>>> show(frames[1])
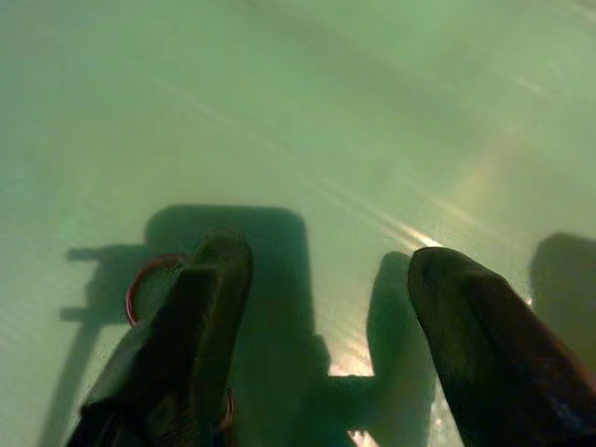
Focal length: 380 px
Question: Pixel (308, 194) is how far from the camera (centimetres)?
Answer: 12.5 cm

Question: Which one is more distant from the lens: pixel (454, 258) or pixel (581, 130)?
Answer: pixel (581, 130)

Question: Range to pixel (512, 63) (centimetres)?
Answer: 14.3 cm

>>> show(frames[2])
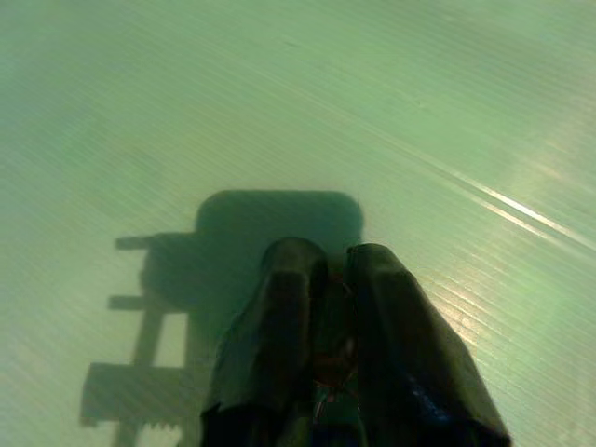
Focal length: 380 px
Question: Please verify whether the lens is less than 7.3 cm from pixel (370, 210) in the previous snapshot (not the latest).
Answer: no

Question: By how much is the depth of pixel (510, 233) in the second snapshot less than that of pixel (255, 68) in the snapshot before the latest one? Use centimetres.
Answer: 2.7 cm

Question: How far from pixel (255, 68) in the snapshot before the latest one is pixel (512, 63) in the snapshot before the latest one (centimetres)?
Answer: 10.0 cm

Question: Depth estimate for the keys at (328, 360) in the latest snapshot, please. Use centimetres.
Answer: 9.1 cm

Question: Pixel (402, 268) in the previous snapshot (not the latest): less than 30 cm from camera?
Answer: yes

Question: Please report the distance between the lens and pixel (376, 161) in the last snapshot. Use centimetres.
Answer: 11.6 cm

